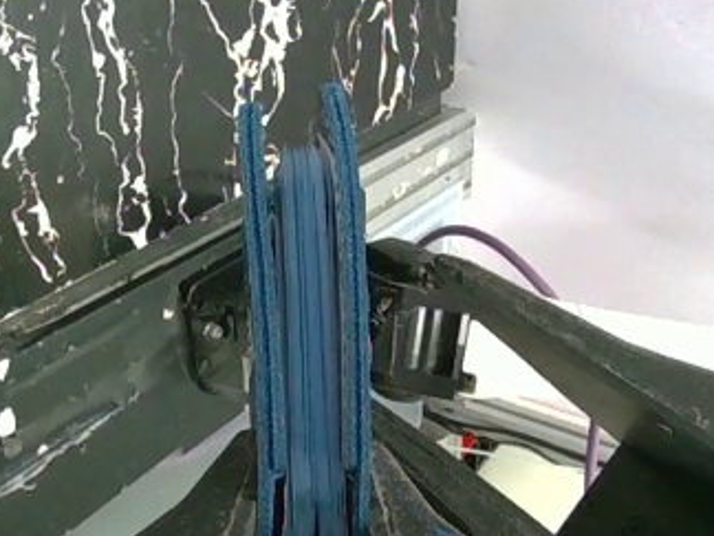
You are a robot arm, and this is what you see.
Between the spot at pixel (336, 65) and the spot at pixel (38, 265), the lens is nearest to the spot at pixel (38, 265).
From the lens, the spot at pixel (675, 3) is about 66.2 centimeters away.
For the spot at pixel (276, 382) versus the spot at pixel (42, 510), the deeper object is the spot at pixel (42, 510).
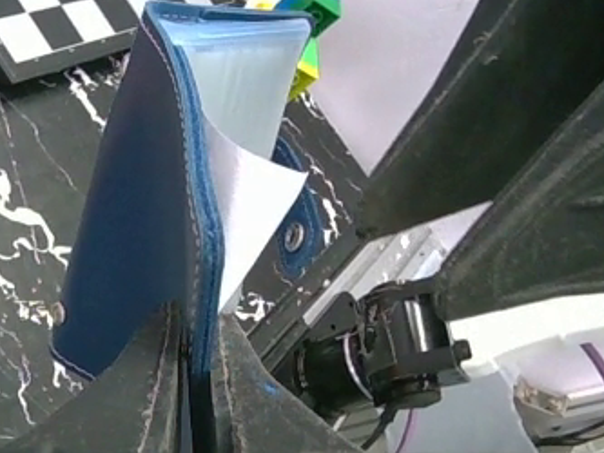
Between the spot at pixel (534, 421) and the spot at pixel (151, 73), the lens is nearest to the spot at pixel (151, 73).
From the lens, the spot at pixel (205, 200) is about 12.2 centimeters away.
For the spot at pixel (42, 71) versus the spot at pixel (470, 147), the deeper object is the spot at pixel (42, 71).
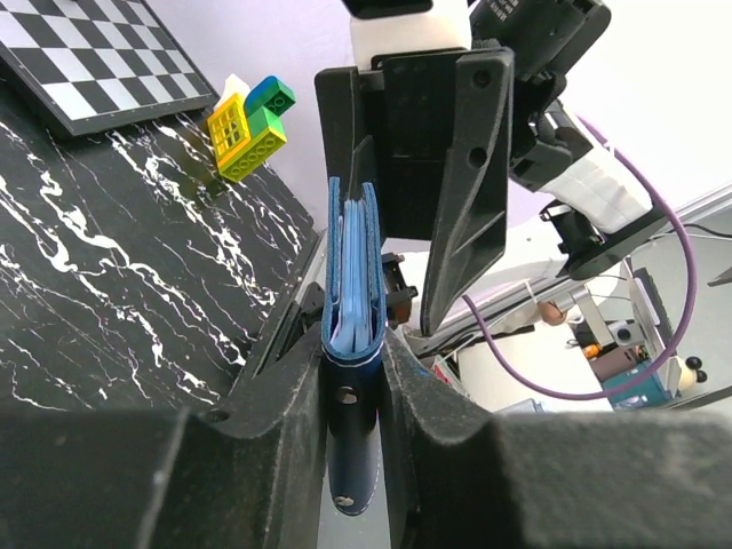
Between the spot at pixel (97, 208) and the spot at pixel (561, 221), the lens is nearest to the spot at pixel (97, 208).
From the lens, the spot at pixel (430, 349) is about 89.5 centimeters away.
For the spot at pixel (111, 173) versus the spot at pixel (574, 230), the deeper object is the spot at pixel (574, 230).
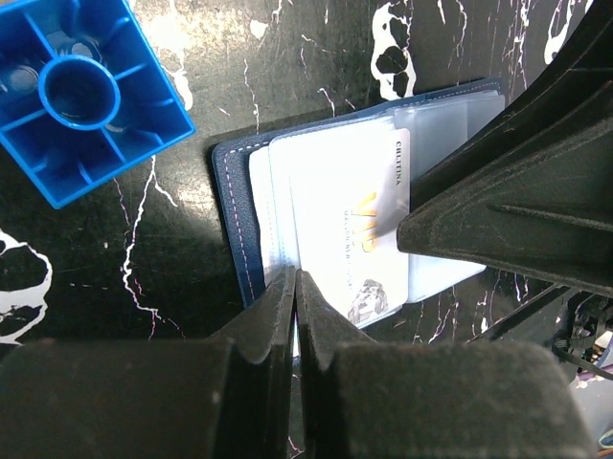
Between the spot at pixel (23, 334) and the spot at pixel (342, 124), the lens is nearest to the spot at pixel (23, 334).
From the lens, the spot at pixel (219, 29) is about 11.8 centimeters away.
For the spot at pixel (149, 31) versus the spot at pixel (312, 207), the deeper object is the spot at pixel (312, 207).
